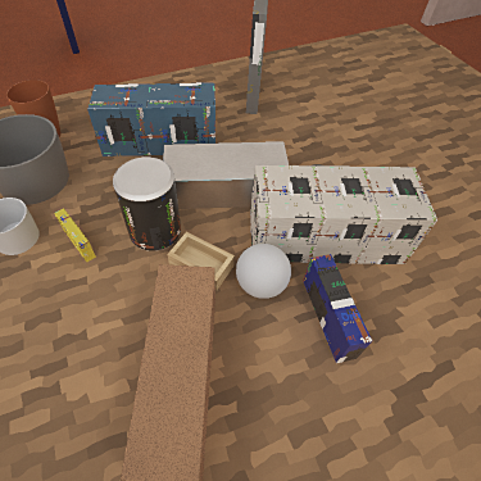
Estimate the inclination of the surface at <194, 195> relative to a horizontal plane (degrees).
90
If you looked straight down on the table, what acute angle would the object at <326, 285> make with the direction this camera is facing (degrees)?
18
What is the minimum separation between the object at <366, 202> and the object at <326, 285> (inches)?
0.9
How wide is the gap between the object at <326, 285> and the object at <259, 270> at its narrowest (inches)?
0.9
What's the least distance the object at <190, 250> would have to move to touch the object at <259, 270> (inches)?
0.4
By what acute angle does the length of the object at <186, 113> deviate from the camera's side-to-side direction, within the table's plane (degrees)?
4
